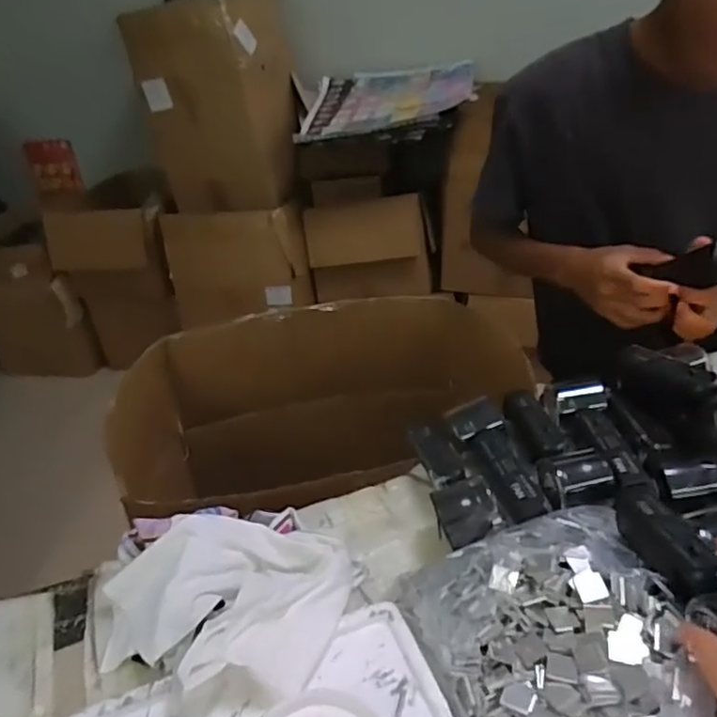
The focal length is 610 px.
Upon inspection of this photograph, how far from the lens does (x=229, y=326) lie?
1064 mm

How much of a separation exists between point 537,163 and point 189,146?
123.7 centimetres

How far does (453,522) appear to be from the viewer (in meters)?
0.552

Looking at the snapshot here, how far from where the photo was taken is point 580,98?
78.2 centimetres

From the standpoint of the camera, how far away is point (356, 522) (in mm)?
625

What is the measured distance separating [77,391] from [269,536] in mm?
1837

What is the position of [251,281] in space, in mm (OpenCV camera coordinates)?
(-338, -243, 1923)

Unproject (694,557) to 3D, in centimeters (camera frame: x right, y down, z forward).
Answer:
(24.1, 14.3, 44.6)

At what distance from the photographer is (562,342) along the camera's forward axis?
3.396ft

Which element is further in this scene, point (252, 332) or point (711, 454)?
point (252, 332)

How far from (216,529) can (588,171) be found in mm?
651

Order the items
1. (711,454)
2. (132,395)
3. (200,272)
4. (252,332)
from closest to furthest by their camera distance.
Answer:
(711,454)
(132,395)
(252,332)
(200,272)

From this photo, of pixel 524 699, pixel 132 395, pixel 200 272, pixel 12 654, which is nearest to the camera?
pixel 524 699

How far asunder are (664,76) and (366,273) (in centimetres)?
121.1

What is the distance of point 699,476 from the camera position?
1.811 ft

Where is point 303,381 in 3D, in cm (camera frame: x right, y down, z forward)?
(-10.7, 4.4, 120.1)

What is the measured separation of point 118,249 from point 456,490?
1.892 m

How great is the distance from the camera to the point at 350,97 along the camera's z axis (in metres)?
1.887

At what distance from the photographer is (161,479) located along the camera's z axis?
1.060 metres

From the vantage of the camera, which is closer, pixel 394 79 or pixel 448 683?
pixel 448 683

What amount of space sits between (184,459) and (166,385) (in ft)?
0.587

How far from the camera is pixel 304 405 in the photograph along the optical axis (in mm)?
1242

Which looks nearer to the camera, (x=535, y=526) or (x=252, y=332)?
(x=535, y=526)
